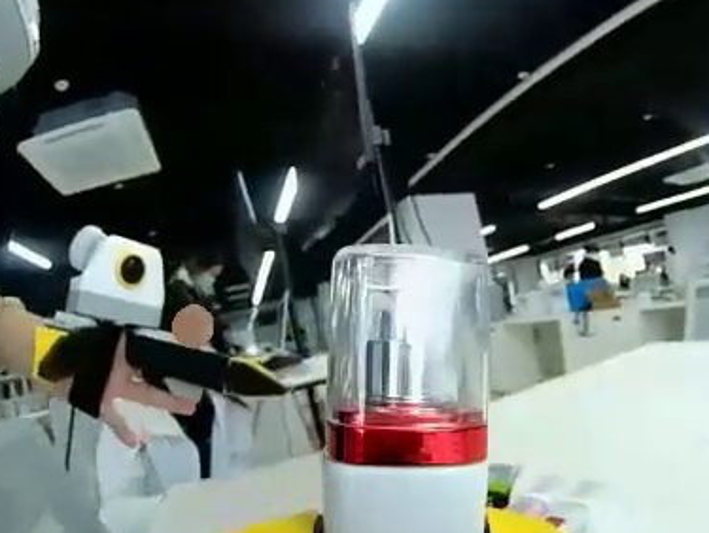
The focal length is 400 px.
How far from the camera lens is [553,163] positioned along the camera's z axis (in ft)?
14.959

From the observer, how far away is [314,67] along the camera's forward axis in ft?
8.515

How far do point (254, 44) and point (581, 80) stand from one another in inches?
105.86

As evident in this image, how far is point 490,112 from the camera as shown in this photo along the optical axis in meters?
3.441

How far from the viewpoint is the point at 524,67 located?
109.10 inches

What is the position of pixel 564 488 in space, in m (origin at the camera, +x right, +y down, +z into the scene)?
(0.160, 0.168, 0.241)

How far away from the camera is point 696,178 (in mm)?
4223

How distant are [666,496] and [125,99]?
9.824 feet

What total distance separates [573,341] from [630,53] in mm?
2501

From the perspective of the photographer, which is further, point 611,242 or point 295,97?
point 611,242

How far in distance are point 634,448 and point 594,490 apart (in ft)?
0.495

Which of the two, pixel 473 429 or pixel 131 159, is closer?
pixel 473 429

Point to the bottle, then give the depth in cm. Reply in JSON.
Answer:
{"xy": [407, 482], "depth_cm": 7.2}

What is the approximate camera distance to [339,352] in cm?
8.6

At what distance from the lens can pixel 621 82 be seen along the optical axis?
109.88 inches

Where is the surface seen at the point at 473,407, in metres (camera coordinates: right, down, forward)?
(0.026, 0.030, 0.080)

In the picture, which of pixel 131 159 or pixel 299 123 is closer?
pixel 131 159

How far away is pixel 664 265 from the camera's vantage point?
4.390 meters
